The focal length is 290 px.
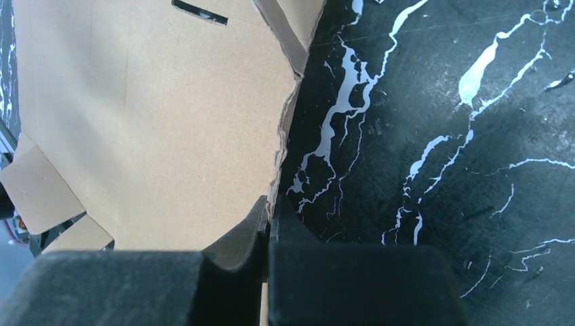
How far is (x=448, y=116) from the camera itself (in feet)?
0.449

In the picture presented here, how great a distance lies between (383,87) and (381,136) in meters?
0.025

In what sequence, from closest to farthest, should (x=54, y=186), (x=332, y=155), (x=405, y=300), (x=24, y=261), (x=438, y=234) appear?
(x=405, y=300) → (x=438, y=234) → (x=332, y=155) → (x=54, y=186) → (x=24, y=261)

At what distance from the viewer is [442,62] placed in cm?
13.6

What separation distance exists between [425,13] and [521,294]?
5.28 inches

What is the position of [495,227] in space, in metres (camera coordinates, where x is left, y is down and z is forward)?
(-0.093, 0.028, 0.131)

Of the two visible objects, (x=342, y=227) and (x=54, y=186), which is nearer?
(x=342, y=227)

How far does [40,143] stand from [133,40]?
0.285m

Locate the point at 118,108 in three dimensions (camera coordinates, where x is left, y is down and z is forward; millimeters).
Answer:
(163, -55, 280)

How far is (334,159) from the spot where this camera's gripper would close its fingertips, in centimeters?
4.7

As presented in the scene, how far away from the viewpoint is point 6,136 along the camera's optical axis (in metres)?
0.521

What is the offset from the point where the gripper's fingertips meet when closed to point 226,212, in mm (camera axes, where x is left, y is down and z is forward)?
(37, 17, 66)

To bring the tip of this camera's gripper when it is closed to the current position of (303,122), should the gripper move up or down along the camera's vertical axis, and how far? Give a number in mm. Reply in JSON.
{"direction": "up", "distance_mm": 44}

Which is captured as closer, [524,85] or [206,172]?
[524,85]

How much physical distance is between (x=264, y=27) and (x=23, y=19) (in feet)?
1.335

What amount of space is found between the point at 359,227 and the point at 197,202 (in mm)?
130

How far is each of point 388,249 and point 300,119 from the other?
15.3cm

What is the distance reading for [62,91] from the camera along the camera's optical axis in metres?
0.344

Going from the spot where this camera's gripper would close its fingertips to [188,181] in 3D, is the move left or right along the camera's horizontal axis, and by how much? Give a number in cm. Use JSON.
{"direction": "left", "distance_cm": 7.2}

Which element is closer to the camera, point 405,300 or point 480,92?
point 405,300

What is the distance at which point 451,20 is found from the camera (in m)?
0.132

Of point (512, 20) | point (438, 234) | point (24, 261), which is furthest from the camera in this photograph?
point (24, 261)

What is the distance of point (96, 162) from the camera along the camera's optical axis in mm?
323

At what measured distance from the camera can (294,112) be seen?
18.2cm

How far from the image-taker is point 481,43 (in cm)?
12.7

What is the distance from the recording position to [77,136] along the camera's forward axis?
1.113 ft

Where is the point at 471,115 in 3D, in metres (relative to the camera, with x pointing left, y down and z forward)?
(-0.083, -0.023, 0.132)
